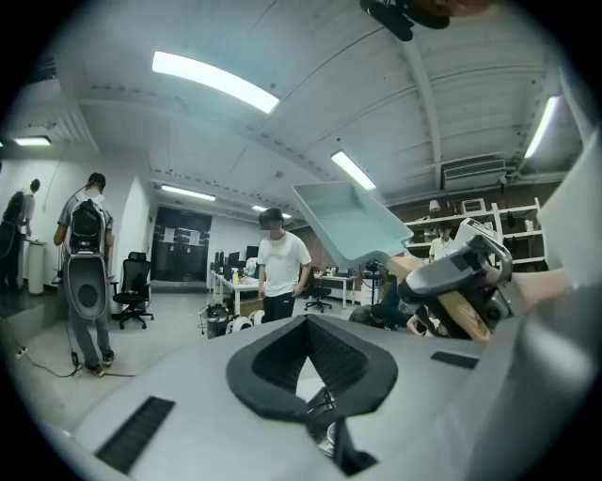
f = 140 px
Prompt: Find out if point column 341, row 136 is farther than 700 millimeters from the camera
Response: yes

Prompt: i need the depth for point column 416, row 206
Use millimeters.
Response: 2654 millimeters

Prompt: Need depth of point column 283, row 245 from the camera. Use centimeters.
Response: 134.5 centimeters

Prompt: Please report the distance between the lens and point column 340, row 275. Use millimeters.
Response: 3630 millimeters

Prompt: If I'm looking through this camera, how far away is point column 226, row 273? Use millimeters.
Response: 2174 millimeters

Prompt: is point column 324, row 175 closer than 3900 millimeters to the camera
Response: yes

